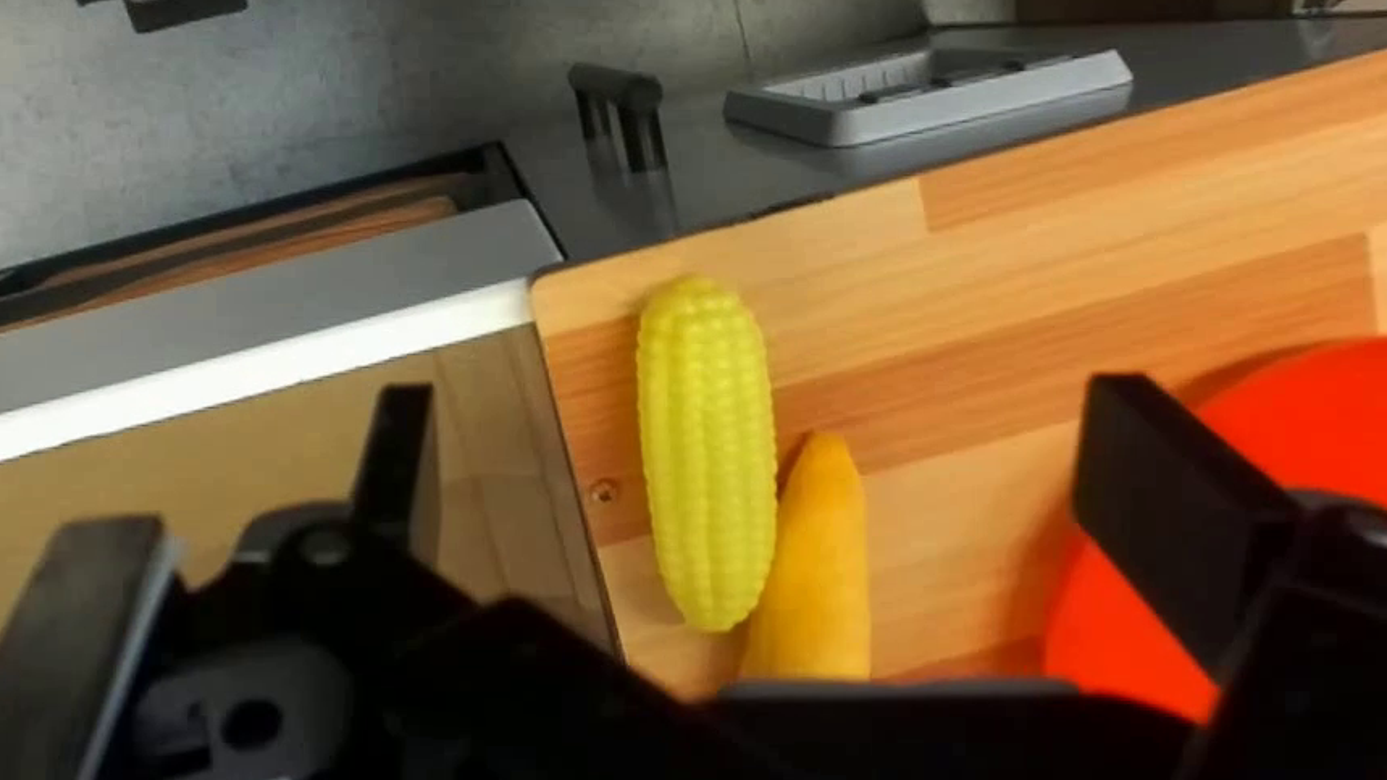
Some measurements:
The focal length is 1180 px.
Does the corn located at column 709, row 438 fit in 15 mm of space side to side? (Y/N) N
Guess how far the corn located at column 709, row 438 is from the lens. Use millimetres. 288 mm
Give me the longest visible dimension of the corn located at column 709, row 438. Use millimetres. 90 mm
